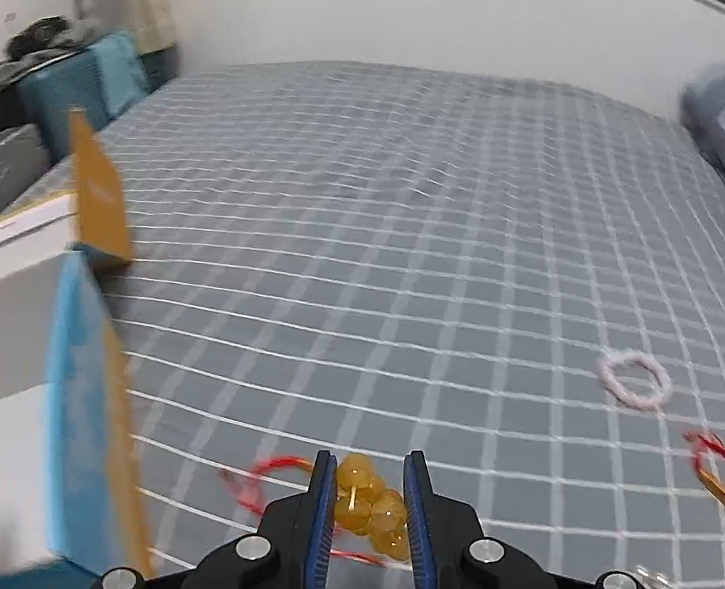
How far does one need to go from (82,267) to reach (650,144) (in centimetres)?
99.1

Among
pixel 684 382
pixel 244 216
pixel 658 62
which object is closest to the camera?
pixel 684 382

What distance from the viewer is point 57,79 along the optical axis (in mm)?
771

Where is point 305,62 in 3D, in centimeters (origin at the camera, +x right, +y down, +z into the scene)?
(-15.0, -61.9, 103.7)

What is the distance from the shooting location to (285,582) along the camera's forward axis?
2.49 inches

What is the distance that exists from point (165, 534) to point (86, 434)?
0.286ft

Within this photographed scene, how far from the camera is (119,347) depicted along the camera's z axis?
1.093 ft

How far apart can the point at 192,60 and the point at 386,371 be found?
124.8cm

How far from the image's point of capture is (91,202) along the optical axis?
1.062 feet

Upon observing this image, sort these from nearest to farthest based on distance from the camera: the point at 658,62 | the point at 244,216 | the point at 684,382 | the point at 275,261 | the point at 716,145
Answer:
1. the point at 684,382
2. the point at 275,261
3. the point at 244,216
4. the point at 716,145
5. the point at 658,62

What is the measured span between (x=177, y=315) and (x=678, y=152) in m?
0.991

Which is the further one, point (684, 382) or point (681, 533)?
point (684, 382)

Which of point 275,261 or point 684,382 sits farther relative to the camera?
point 275,261

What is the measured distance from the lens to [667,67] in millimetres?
787

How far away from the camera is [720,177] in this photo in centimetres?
69.2

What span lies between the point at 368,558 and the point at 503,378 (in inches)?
7.00

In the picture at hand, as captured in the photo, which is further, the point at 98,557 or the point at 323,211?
the point at 323,211

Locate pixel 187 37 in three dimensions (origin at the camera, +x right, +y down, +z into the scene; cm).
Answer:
(-52.3, -79.7, 108.2)

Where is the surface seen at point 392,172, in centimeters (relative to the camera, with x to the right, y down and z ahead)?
(4.4, -18.7, 64.7)

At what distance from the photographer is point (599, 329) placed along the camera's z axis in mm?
377

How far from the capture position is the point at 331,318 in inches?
15.24

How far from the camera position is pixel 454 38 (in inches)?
36.86

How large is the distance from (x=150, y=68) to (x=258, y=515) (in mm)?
1302
